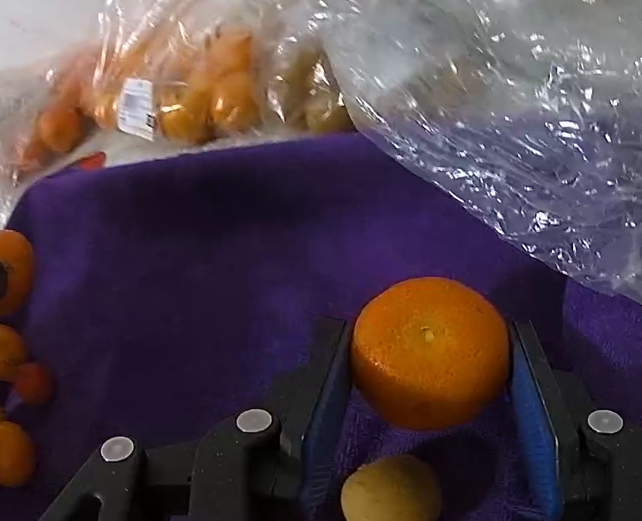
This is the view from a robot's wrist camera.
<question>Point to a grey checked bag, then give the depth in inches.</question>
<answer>no grey checked bag visible</answer>
<question>Check which of the tangerine near (430, 352) and the surface at (152, 420) is farther from the camera.</question>
<answer>the surface at (152, 420)</answer>
<question>Of the two, the surface at (491, 380) and the surface at (67, 202), which is closest to the camera?</question>
<answer>the surface at (491, 380)</answer>
<question>Depth to the surface at (395, 49), please. (in inches)</question>
<answer>6.2 inches</answer>
